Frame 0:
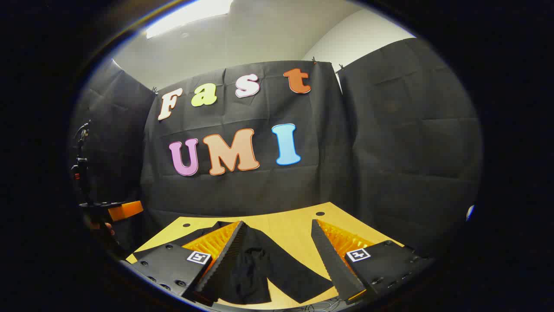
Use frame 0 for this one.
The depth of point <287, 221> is 73.9cm.
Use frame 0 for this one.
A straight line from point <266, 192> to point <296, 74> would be 101.7cm long.
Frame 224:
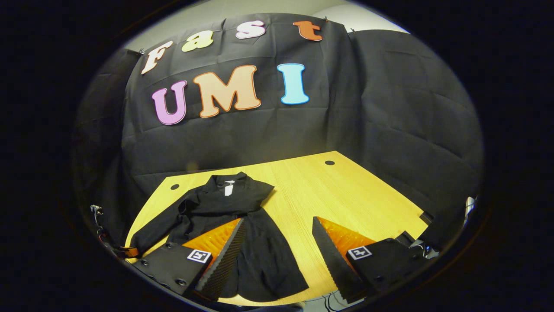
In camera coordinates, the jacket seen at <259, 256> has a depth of 26.0cm.
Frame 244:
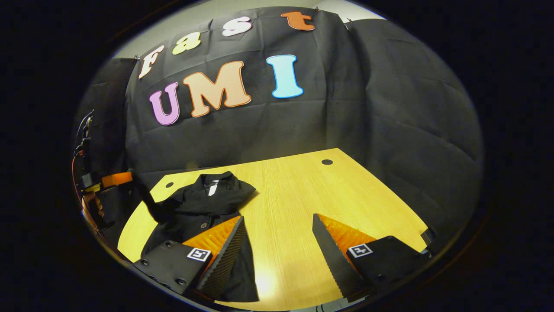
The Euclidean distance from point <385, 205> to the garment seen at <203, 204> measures 57.3cm.
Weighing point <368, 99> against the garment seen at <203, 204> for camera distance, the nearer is the garment seen at <203, 204>.
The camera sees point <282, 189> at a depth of 47.9cm.
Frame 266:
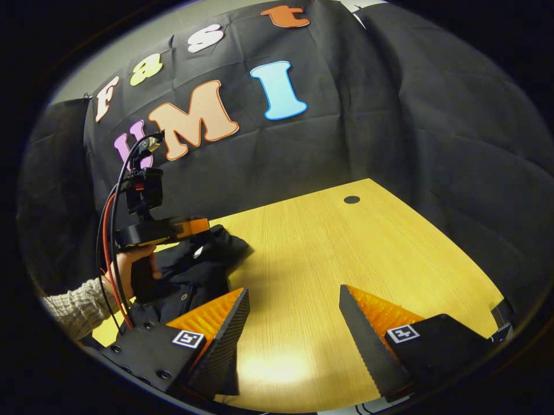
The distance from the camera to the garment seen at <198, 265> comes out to 43.8cm.
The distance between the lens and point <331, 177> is 70.9cm.
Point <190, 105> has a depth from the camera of 61.4cm.
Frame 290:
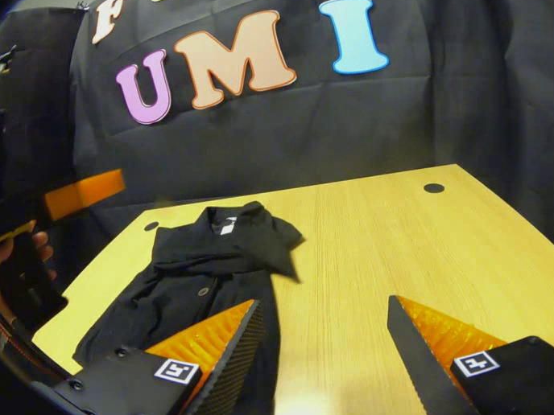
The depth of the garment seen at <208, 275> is 44.6cm.
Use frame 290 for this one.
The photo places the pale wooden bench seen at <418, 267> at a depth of 34.9cm.
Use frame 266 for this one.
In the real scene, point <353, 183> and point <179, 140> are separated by 74.2cm, point to point.
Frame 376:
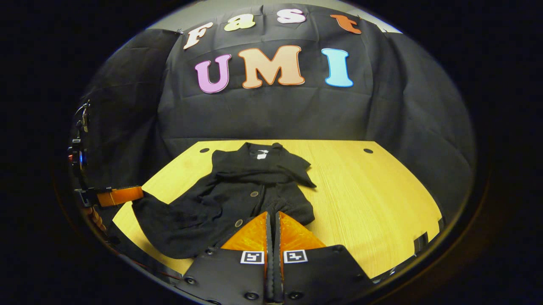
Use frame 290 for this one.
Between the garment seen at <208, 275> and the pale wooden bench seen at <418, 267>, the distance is 34.9cm.
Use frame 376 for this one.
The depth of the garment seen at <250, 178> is 38.0cm.
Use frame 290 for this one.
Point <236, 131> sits 82.0cm from the camera.
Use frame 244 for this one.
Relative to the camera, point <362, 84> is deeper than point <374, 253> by 50.1cm.
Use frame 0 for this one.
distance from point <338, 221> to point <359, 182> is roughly 47.5cm
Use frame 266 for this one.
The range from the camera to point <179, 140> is 68.9cm.
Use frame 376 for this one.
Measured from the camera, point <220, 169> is 41.2cm away.
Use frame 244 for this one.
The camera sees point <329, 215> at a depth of 33.7cm.
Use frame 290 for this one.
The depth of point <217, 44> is 67.4cm.
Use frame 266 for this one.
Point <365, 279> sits 28.4cm from the camera.
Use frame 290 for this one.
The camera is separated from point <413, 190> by 57.4cm.
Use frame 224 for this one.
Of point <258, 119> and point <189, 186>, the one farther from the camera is point <258, 119>.
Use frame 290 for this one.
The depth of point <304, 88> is 70.1cm.
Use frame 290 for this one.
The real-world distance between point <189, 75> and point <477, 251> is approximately 94.8cm.
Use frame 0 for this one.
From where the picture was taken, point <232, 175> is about 92.0cm away.
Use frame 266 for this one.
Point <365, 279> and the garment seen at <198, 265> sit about 38.9cm from each other.
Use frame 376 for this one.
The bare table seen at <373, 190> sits 32.9cm from the camera.
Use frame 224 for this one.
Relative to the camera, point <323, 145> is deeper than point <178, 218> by 46.7cm.
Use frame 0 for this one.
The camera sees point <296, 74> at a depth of 85.5cm.
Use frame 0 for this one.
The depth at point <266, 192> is 92.3cm.
